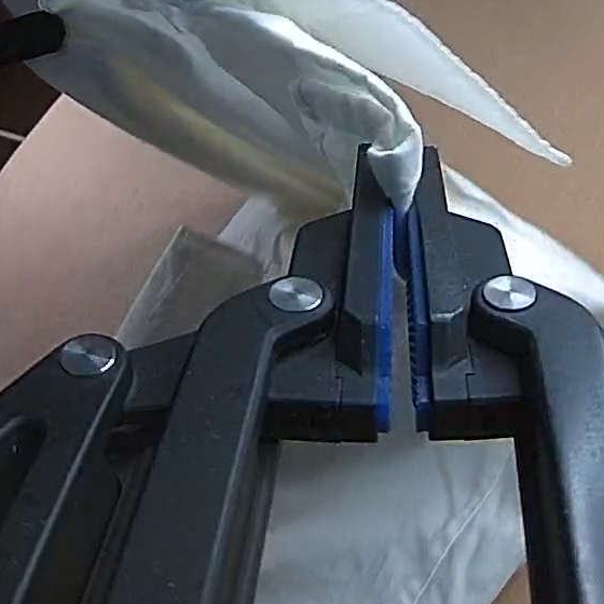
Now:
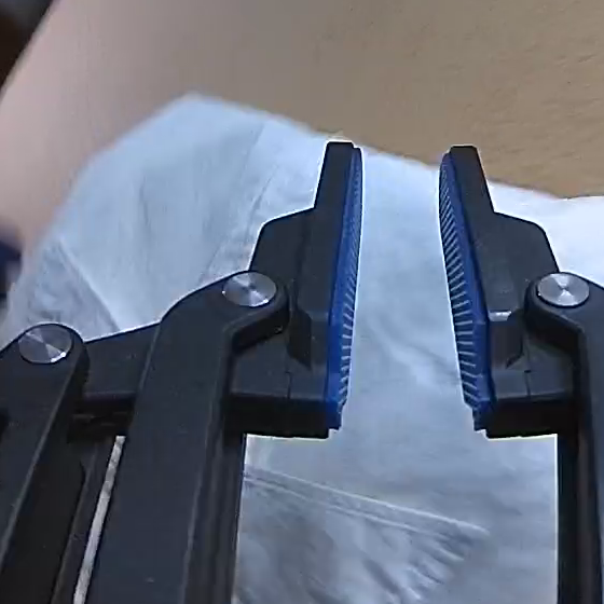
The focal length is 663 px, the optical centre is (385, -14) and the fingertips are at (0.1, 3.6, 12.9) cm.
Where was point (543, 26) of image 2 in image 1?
[555, 166]
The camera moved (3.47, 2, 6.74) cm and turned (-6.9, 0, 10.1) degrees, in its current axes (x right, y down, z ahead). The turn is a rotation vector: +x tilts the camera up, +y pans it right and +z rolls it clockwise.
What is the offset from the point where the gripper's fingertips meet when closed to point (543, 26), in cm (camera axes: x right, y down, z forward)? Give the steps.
In image 1: (555, 166)
Lens distortion: too large to triangulate
Depth by eye ≈ 24.5 cm
Right of the camera ≈ 6.0 cm
Down from the camera ≈ 1.5 cm
From the fingertips = (right, down, depth) - fingertips = (6.0, 1.5, 24.5) - (0.1, 3.6, 12.9) = (5.9, -2.1, 11.6) cm
If I closed now, would that point be between the fingertips? no
